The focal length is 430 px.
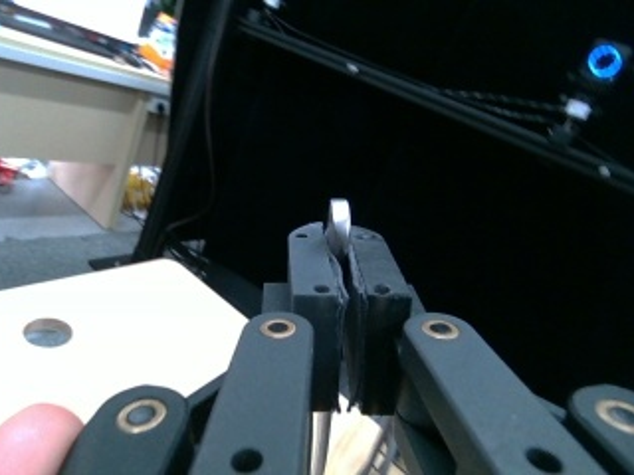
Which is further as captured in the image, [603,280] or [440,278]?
[440,278]

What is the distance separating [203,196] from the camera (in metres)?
1.602

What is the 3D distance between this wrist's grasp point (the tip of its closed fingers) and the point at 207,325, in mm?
503

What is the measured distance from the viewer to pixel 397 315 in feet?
0.267

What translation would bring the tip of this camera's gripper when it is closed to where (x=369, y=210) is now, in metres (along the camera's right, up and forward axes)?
(0.150, 0.087, 1.176)

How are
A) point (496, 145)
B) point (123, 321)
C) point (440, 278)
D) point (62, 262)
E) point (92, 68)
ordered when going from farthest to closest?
point (62, 262) → point (92, 68) → point (440, 278) → point (496, 145) → point (123, 321)

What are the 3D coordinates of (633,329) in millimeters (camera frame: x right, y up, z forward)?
(739, -216, 1040)

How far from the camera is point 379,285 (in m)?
0.084

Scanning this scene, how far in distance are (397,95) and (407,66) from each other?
9.9 centimetres

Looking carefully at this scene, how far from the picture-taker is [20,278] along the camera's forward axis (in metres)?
1.466

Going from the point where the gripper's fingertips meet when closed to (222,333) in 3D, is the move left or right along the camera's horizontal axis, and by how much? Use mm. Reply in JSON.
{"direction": "left", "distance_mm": 132}

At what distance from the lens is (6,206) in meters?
1.814

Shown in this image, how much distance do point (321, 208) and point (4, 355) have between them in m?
1.037

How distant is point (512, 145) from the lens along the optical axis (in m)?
1.045

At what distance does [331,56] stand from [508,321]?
876mm

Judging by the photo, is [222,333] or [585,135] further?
[585,135]

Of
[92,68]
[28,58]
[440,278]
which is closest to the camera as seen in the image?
[440,278]

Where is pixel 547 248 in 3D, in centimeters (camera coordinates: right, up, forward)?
(56.8, -2.7, 108.8)

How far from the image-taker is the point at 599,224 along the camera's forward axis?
1.032 metres

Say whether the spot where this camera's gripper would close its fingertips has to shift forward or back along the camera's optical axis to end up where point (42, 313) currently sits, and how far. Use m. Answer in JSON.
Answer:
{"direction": "forward", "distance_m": 0.359}

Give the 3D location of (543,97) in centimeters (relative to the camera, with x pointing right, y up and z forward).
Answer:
(53.3, 32.9, 103.6)

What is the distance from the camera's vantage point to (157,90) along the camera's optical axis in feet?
5.851

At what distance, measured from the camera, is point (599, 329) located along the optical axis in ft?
3.509

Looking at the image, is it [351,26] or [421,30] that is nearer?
[421,30]

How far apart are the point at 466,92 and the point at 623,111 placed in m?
0.337

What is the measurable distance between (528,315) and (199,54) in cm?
127.2

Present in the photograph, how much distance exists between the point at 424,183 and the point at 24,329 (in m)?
1.003
